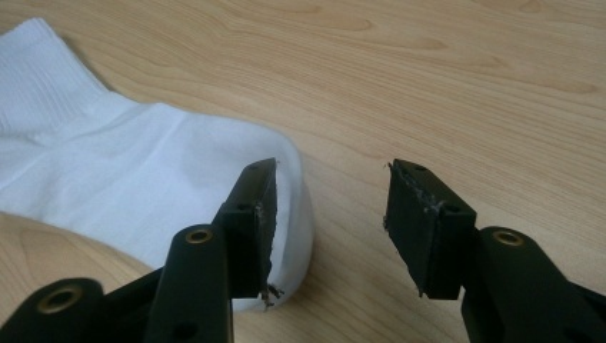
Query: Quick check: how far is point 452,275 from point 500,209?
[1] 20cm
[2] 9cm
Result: [2]
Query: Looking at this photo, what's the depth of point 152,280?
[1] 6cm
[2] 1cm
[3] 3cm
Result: [1]
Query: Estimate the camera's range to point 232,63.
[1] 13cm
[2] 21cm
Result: [2]
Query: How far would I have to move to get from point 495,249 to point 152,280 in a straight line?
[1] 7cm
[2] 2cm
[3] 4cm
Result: [1]
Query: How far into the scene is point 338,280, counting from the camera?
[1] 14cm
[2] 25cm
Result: [1]
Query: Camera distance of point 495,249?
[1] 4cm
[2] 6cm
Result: [2]
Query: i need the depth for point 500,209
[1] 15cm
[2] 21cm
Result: [1]
